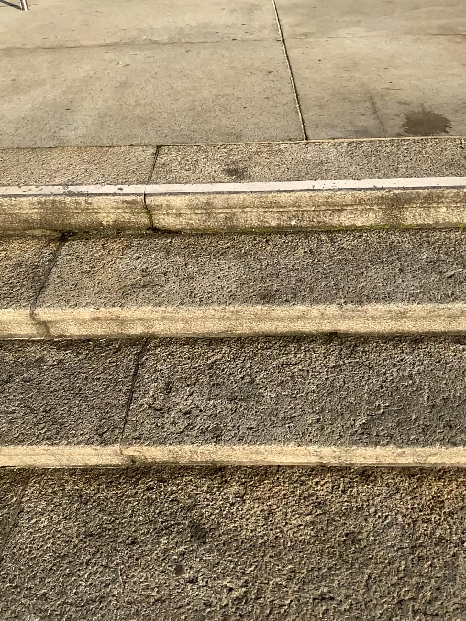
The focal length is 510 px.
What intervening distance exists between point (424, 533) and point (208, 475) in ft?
1.59

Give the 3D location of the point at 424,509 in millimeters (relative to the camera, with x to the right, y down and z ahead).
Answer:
(421, 449, 1122)

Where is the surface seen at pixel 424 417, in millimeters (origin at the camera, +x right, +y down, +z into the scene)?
(430, 253, 1145)

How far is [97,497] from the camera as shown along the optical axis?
1175 mm

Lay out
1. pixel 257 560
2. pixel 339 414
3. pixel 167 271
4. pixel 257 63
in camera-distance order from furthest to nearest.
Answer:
pixel 257 63
pixel 167 271
pixel 339 414
pixel 257 560

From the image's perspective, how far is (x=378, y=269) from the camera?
1366 millimetres

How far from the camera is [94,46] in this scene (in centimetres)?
291

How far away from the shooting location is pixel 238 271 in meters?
1.37

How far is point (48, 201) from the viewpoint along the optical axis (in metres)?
1.45

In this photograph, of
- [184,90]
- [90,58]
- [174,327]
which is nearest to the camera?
[174,327]

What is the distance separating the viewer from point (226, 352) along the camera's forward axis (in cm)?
133

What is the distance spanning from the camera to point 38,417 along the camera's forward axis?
3.90 ft

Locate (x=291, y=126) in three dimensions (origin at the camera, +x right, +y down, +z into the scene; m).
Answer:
(0.21, -0.62, 1.79)

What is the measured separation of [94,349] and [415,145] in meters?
1.15

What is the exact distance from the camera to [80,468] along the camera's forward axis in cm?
124

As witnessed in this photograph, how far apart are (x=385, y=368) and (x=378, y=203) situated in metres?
0.48

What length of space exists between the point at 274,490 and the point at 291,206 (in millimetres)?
757

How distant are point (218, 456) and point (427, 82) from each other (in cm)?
179

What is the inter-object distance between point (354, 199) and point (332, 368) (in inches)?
19.4

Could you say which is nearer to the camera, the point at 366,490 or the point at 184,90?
the point at 366,490

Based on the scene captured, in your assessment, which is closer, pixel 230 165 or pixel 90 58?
pixel 230 165

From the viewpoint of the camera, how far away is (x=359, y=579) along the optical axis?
3.34 ft
